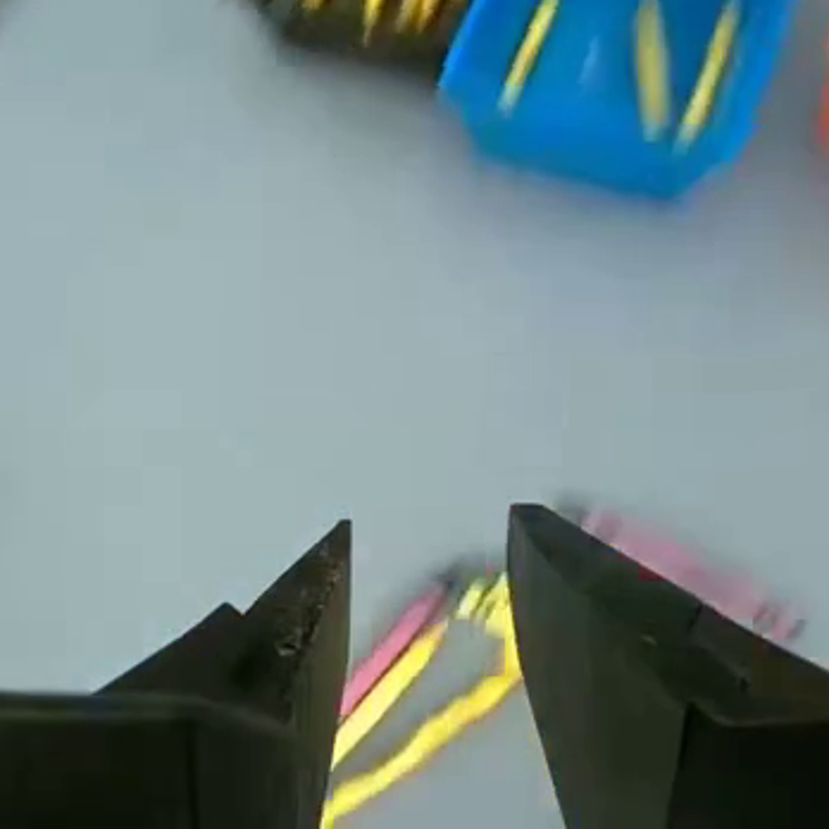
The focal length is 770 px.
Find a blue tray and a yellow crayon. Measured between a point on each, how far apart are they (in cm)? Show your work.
Blue tray: pixel (568, 134), depth ≈ 29.4 cm
Yellow crayon: pixel (718, 55), depth ≈ 33.5 cm
Offset in the image plane ≈ 9.3 cm
Depth offset = 33.5 − 29.4 = 4.1 cm
Total distance = √(offset in the image plane² + depth offset²) = √(9.3² + 4.1²) = 10.2 cm
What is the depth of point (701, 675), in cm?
6.0
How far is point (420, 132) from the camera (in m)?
0.351
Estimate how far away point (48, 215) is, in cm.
36.7
